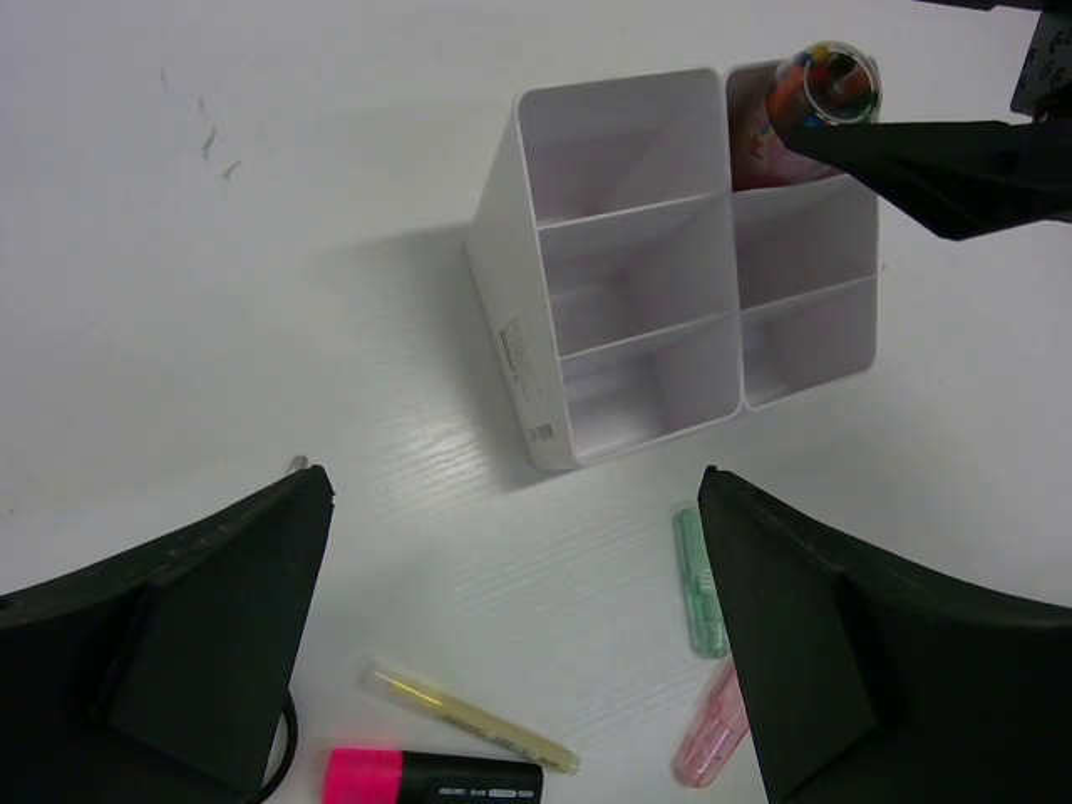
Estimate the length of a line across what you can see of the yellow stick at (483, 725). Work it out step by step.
Real size ≈ 12.1 cm
Edge pixels: (365, 673), (578, 767)
Apparent size = √((578 - 365)² + (767 - 673)²) = 233 px
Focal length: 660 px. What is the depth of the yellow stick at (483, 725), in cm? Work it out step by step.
Distance = focal length · real size / apparent size = 660 · 12.1 / 233 = 34.3 cm
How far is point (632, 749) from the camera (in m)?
0.352
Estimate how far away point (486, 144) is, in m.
0.387
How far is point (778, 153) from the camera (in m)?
0.289
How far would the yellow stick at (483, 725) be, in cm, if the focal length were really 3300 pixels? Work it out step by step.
Distance = focal length · real size / apparent size = 3300 · 12.1 / 233 = 171.4 cm
